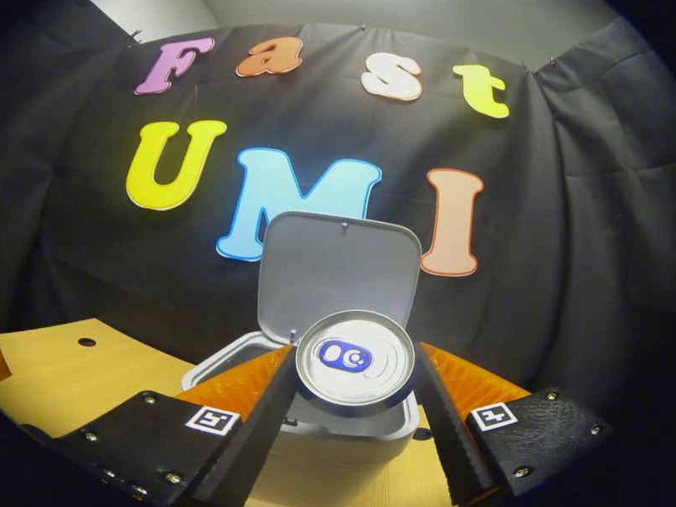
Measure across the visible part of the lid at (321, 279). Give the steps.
Physical size ≈ 18.9 cm
Edges: (260, 273), (414, 290)
Size in the image = √((414 − 260)² + (290 − 273)²) = 155 px
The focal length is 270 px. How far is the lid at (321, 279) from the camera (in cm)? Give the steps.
Distance = focal length × physical size ÷ size in the image = 270 × 18.9 ÷ 155 = 32.9 cm
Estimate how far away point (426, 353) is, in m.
0.131
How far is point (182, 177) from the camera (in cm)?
54.1
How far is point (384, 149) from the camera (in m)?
0.615
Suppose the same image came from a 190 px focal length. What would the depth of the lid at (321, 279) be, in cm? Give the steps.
Distance = focal length × physical size ÷ size in the image = 190 × 18.9 ÷ 155 = 23.2 cm
